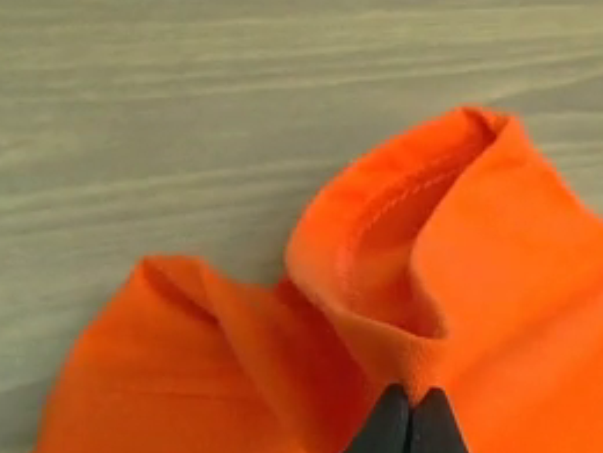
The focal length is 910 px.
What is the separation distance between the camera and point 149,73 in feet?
0.92

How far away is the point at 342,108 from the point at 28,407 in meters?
0.13

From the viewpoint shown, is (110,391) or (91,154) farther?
(91,154)

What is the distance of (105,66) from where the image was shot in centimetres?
27.6

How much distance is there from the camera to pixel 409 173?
0.27 metres

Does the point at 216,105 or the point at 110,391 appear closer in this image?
the point at 110,391

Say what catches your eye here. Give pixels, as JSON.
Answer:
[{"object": "sleeve fabric", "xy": [423, 226]}]

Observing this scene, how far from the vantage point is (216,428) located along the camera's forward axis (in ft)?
0.82

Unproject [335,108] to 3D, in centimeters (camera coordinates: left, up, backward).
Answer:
(-1.1, 3.7, -29.1)

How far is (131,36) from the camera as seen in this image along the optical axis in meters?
0.28

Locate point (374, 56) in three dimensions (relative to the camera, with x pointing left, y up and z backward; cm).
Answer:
(-2.4, 5.5, -30.1)

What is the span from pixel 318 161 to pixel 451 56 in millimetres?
63

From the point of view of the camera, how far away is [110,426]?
24.4 centimetres

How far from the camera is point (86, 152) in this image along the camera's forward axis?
0.878ft

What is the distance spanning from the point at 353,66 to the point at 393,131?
0.02 m

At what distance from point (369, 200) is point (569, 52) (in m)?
0.11

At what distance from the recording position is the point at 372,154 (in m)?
0.27
